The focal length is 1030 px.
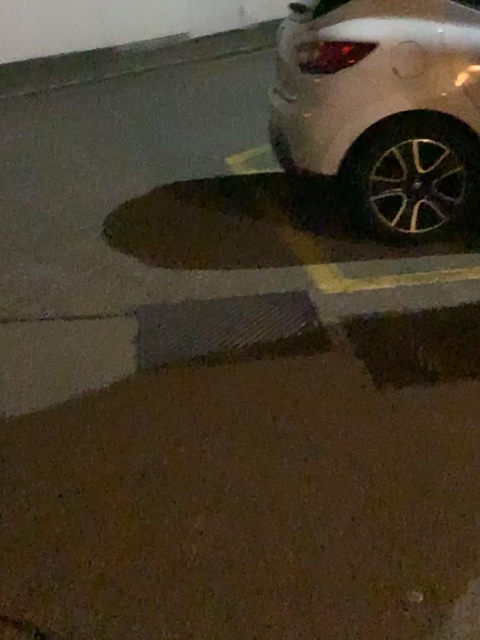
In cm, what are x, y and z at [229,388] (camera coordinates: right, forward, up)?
(-3, 346, -23)

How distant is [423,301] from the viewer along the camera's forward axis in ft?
13.3

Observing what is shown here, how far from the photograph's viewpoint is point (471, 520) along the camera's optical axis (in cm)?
262

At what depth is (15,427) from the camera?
329 centimetres

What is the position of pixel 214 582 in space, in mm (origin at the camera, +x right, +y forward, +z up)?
(-58, 2457, -606)

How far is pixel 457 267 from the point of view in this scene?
14.5ft

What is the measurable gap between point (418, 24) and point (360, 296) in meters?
1.34

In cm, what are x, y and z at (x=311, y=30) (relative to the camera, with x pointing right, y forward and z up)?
(33, 468, 134)

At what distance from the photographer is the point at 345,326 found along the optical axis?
387cm

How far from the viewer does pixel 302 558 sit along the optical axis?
8.25ft

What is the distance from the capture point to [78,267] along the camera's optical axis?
470 centimetres

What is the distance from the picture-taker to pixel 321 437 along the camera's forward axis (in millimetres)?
3085

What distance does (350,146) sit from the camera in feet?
15.1
